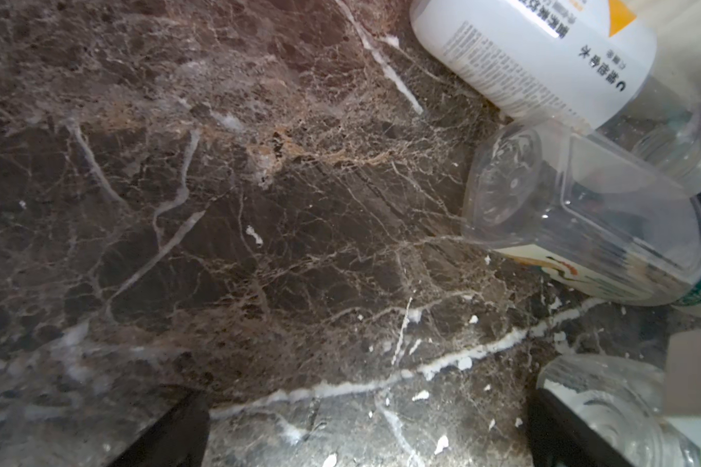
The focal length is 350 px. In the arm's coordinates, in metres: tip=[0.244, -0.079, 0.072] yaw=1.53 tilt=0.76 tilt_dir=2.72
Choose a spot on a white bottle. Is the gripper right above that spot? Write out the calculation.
White bottle: at (517, 16)
Where the gripper would land: (314, 367)
Error right in the image ≈ 0.070 m
Error up in the image ≈ 0.135 m
Image right, in the arm's axes = (cos(yaw), sin(yaw)) = (cos(1.53), sin(1.53)) = (0.041, 0.999)
Image up, in the arm's axes = (-sin(yaw), cos(yaw)) = (-0.999, 0.041)
Move = error right × image right + error up × image up = 0.070 × (0.041, 0.999) + 0.135 × (-0.999, 0.041) = (-0.132, 0.075) m
Target = tip + move = (0.244, -0.079) + (-0.132, 0.075) = (0.112, -0.004) m
Length of the move = √((-0.132)² + 0.075²) = 0.152 m
Lined up (within 0.02 m)? 0.152 ≥ 0.02, so no
